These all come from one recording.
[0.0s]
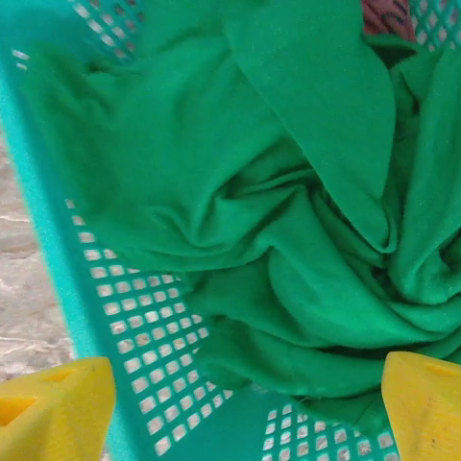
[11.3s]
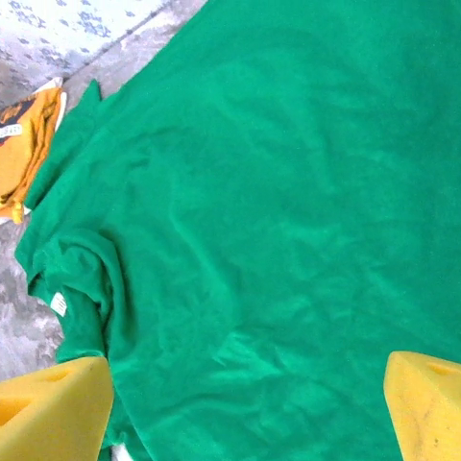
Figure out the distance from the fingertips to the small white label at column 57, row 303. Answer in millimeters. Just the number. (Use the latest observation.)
433
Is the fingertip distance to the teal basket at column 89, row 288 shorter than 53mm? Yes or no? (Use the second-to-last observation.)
No.
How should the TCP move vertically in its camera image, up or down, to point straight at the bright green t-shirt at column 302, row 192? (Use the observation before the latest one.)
up
